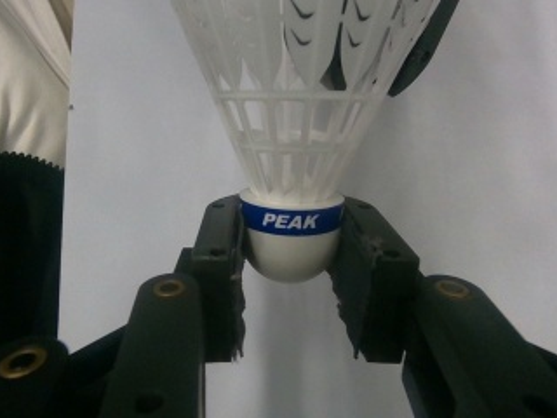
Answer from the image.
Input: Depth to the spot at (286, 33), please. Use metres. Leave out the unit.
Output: 0.057
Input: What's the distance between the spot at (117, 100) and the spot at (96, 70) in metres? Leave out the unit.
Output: 0.019
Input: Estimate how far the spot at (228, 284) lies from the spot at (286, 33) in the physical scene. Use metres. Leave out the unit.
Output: 0.043
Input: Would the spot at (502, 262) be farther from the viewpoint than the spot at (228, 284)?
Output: yes
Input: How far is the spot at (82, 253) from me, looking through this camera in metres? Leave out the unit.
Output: 0.160
